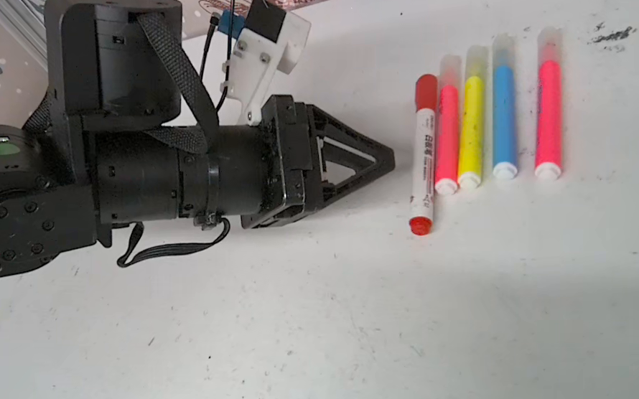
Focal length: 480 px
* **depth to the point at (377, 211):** 15.5 inches
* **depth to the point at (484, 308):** 12.6 inches
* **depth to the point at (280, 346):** 14.1 inches
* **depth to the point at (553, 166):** 13.6 inches
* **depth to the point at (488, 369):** 11.7 inches
